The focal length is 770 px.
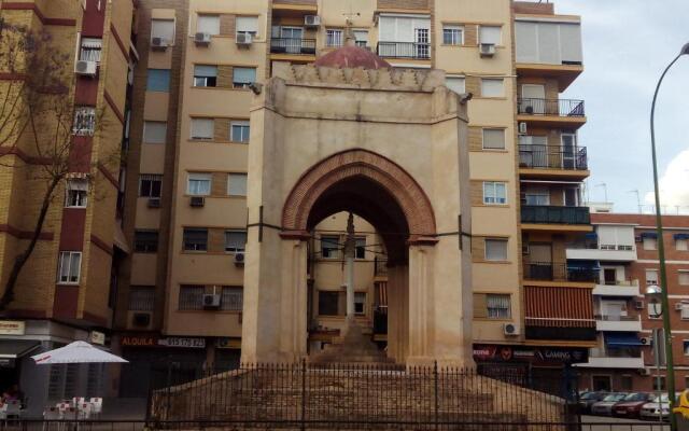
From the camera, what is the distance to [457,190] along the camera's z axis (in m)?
21.1

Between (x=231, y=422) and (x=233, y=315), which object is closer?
(x=231, y=422)

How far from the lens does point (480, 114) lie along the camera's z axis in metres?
38.4

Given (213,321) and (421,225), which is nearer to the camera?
(421,225)

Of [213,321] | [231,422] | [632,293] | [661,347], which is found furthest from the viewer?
[632,293]

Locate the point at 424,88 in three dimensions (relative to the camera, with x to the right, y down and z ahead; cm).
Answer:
(234, -369, 2248)

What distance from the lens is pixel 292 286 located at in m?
20.6

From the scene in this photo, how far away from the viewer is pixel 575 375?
16.6 metres

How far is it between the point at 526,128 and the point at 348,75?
1971 cm

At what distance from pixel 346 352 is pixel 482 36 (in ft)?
77.1

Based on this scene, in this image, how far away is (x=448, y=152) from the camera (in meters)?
21.6

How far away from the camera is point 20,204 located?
27812mm

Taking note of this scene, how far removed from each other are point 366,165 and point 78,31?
15273 mm

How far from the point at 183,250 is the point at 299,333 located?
695 inches

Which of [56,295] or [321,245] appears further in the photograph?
[321,245]

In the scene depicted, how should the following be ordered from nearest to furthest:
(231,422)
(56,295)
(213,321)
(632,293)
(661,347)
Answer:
(231,422)
(661,347)
(56,295)
(213,321)
(632,293)

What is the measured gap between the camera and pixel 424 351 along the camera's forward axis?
2058 centimetres

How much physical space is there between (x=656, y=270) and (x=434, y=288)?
130ft

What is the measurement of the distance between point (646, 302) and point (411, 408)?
41.6 meters

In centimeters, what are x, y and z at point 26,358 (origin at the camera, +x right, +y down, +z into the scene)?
(-1123, 504, 2719)

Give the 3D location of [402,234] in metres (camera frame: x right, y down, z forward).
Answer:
(1.73, 0.57, 23.17)

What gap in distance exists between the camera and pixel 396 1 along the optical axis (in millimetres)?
40125

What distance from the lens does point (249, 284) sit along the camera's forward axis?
20094 millimetres
